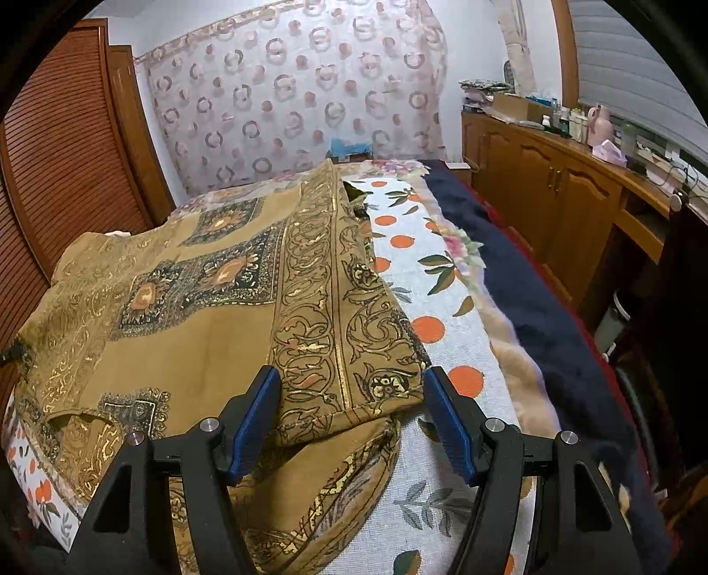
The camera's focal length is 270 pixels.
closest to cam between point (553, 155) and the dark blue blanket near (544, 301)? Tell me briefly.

The dark blue blanket near (544, 301).

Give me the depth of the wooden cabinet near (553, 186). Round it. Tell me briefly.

Maybe 93 cm.

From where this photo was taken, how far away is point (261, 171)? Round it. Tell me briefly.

Maybe 187 cm.

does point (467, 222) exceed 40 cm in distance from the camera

yes

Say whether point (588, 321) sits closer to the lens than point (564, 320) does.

no

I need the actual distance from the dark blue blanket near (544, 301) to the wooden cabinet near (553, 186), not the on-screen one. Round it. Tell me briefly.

Estimated: 84 cm.

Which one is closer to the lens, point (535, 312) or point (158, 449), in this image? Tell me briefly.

point (158, 449)

